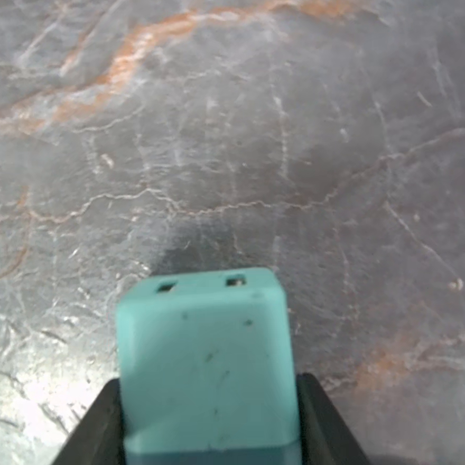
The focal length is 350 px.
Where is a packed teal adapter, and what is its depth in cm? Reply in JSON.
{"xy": [204, 335], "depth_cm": 7.6}
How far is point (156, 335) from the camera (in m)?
0.076
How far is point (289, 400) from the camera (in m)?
0.076
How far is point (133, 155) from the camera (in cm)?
10.7
